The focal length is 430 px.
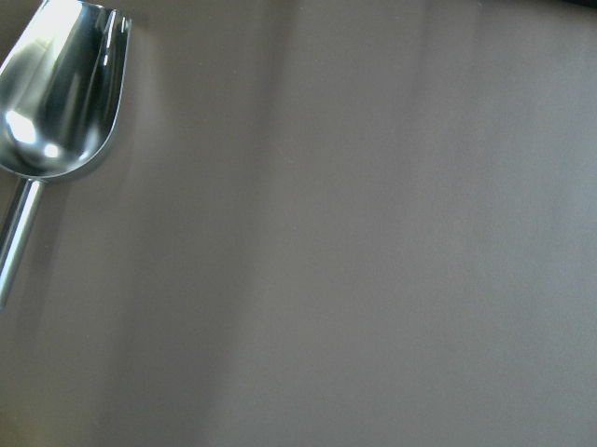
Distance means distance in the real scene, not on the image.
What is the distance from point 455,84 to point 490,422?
26.0cm

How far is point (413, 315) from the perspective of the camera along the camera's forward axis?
0.332 meters

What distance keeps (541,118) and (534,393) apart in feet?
0.687

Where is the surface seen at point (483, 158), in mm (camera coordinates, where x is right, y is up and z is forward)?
(140, 48, 329)

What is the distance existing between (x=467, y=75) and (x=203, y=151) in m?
0.211

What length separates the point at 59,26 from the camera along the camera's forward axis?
328mm

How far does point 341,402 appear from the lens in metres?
0.335

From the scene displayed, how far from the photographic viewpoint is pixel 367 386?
334mm

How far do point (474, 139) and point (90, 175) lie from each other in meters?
0.301

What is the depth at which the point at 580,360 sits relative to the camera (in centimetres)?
32.6

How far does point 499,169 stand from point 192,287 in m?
0.254

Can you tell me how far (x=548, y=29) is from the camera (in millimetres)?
326

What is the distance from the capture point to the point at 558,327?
1.071 feet

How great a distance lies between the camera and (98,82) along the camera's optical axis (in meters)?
0.332

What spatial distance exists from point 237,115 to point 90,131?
0.114 m

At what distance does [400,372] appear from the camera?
0.333 meters

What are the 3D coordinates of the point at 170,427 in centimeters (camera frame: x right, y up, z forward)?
(-10.2, -16.3, 34.1)

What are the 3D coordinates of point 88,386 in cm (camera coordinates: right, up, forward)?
(-16.9, -13.1, 34.4)
